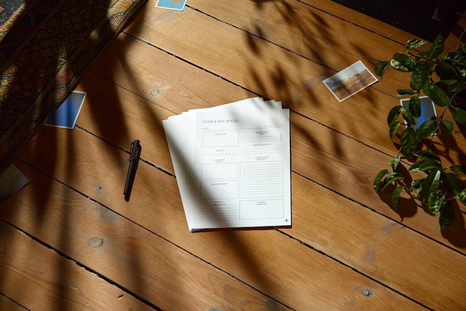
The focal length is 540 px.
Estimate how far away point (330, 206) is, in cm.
113.6
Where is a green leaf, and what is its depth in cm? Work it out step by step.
Position in the image: (430, 184)
Endpoints: (422, 201), (438, 169)
Apparent span = √((438 - 422)² + (201 - 169)²) = 36 px
Real span ≈ 6.8 cm
Depth = focal length × real span / apparent span = 540 × 6.8 / 36 = 102.0 cm
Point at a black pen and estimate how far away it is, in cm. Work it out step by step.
Position in the image: (131, 165)
Endpoints: (125, 195), (136, 139)
Apparent span = √((136 - 125)² + (195 - 139)²) = 57 px
Real span ≈ 12.2 cm
Depth = focal length × real span / apparent span = 540 × 12.2 / 57 = 115.6 cm
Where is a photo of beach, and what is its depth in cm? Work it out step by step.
Position in the image: (350, 81)
Endpoints: (329, 89), (371, 72)
Apparent span = √((371 - 329)² + (89 - 72)²) = 45 px
Real span ≈ 10.3 cm
Depth = focal length × real span / apparent span = 540 × 10.3 / 45 = 123.6 cm
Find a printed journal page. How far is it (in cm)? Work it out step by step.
Position in the image: (241, 169)
Endpoints: (234, 227), (249, 110)
Apparent span = √((249 - 234)² + (227 - 110)²) = 118 px
Real span ≈ 25.2 cm
Depth = focal length × real span / apparent span = 540 × 25.2 / 118 = 115.3 cm
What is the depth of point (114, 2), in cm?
136.5
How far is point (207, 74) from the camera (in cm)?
126.3
